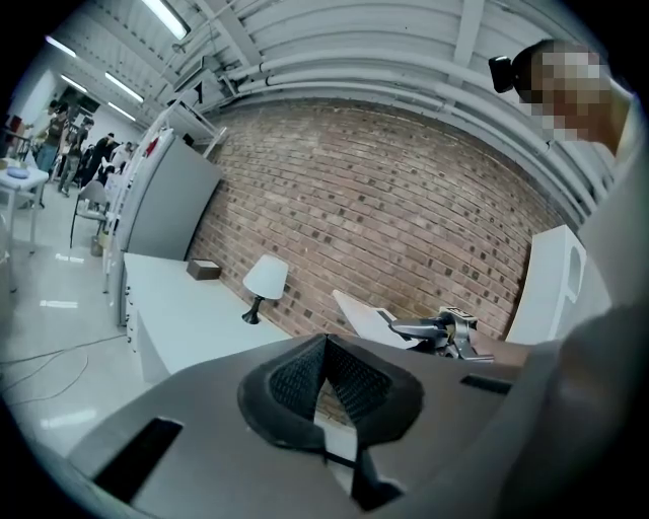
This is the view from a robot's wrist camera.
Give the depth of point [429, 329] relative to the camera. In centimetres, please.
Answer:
Maybe 22.1 centimetres.
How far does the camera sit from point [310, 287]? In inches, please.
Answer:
I'd say 32.4 inches.
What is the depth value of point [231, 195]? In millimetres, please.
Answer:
1069 millimetres or so.
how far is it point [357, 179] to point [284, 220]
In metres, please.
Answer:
Just about 0.505 metres.
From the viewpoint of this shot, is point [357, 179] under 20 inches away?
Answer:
No
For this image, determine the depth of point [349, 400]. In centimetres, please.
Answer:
It's roughly 7.5 centimetres from the lens.
